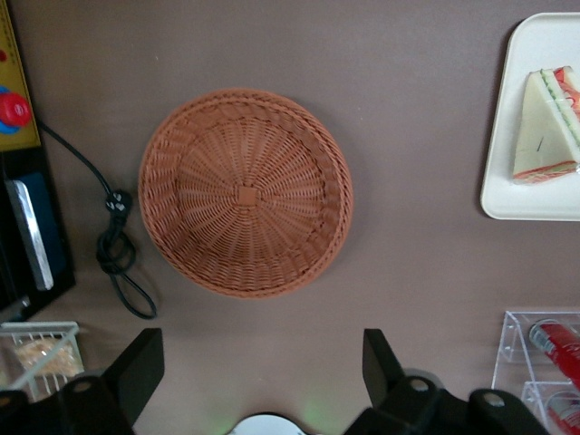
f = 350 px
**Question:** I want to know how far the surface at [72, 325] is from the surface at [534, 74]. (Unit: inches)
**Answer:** 32.1 inches

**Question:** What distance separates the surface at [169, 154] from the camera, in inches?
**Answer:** 19.0 inches

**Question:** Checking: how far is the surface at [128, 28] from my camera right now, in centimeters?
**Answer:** 46.6 centimeters

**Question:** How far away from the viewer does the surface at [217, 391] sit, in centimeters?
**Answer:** 65.5 centimeters

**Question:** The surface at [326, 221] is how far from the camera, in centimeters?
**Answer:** 50.5 centimeters

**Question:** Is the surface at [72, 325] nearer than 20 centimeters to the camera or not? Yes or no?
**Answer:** no

